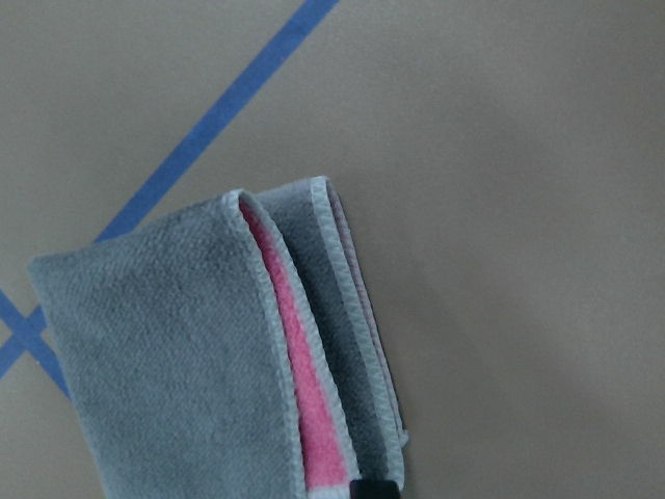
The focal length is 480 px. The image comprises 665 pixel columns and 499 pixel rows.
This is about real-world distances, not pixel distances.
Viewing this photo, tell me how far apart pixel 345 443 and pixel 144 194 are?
0.131 m

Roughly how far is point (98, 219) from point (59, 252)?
0.082 ft

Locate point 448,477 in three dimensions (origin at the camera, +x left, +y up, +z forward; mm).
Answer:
(-46, -91, 190)

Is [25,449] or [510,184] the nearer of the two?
[510,184]

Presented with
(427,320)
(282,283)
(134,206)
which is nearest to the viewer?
(282,283)

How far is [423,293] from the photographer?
187mm

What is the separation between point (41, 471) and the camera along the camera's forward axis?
8.91 inches

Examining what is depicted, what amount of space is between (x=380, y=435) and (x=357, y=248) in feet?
0.231

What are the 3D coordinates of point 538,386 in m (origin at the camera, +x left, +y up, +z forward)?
(-0.078, -0.052, 0.181)

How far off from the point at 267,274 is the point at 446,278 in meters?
0.069

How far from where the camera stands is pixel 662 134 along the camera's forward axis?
16.7 centimetres

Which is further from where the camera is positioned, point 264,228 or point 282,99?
point 282,99

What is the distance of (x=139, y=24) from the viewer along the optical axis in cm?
20.1

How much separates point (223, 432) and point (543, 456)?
4.81 inches

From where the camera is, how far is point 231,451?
18.1 cm

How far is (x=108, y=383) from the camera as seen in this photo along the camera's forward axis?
190mm

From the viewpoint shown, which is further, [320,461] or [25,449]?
[25,449]

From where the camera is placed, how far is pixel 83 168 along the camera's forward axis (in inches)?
8.32

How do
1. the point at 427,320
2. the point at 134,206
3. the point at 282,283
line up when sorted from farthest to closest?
the point at 134,206
the point at 427,320
the point at 282,283

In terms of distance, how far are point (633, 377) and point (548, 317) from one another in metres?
0.037

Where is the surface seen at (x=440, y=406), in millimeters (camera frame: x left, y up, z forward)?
(-42, -63, 189)

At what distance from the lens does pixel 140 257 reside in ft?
0.580

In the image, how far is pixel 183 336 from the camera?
178 mm
